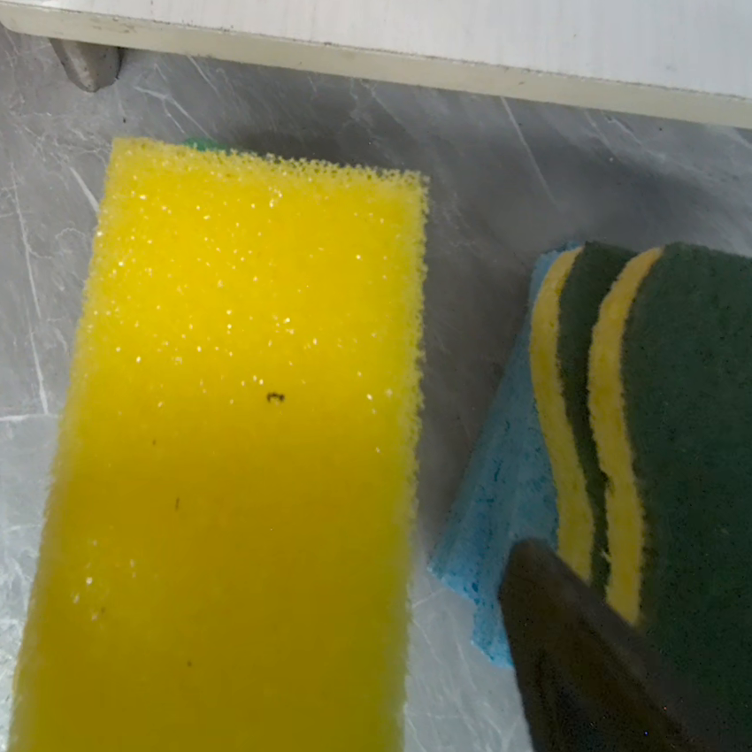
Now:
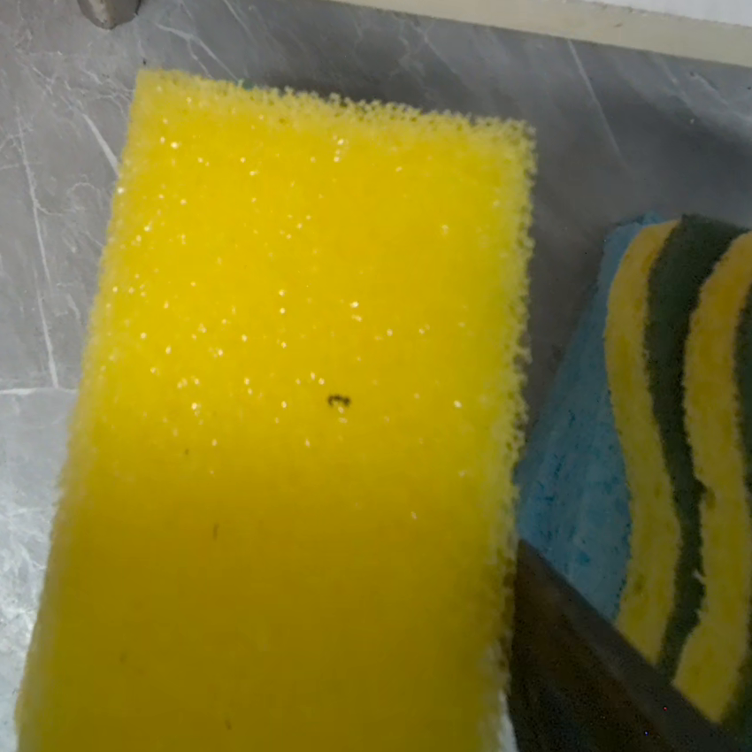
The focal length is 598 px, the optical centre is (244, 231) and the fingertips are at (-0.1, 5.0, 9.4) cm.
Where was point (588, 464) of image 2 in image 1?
[519, 465]
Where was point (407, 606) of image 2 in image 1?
[324, 560]
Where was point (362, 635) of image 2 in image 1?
[288, 585]
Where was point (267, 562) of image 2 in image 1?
[211, 528]
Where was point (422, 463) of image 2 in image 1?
[342, 445]
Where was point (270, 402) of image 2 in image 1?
[220, 399]
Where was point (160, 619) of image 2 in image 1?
[125, 577]
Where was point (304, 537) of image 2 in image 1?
[241, 507]
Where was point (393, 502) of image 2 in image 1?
[320, 477]
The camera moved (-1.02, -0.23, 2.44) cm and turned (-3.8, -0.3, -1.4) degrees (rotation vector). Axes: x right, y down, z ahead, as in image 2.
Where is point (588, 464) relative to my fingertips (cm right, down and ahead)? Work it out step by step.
Same point in image 1: (519, 465)
Lens distortion: small
Without the rotation = (519, 465) rotated by (3.8, 0.3, 1.4) degrees = (511, 427)
Disparity in x = 511 - 588 = -77 px
Pixels from centre = 511 - 244 = 267 px
Depth = (focal length · move right - pixels from centre · move ahead) / disparity = (598 · (-1.02) - 267 · 2.44) / (-77) = (-609.96 - 651.48) / (-77) = -1261.44 / (-77) = 16.4 cm
Right of the camera ≈ 9.5 cm
Down from the camera ≈ 6.0 cm
From the fingertips = (right, down, depth) - fingertips = (9.5, 6.0, 16.4) - (-0.1, 5.0, 9.4) = (9.6, 1.0, 7.0) cm
Between the fingers? no
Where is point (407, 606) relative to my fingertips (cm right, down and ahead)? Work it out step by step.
Same point in image 1: (324, 560)
Lens distortion: small
Without the rotation = (324, 560) rotated by (3.8, 0.3, 1.4) degrees = (317, 512)
Disparity in y = 512 - 606 = -94 px
Pixels from centre = 512 - 231 = 281 px
Depth = (focal length · move down - pixels from centre · move ahead) / disparity = (598 · (-0.23) - 281 · 2.44) / (-94) = (-137.54 - 685.64) / (-94) = -823.18 / (-94) = 8.8 cm
Right of the camera ≈ 2.4 cm
Down from the camera ≈ 5.2 cm
From the fingertips = (right, down, depth) - fingertips = (2.4, 5.2, 8.8) - (-0.1, 5.0, 9.4) = (2.5, 0.2, -0.6) cm
Between the fingers? maybe
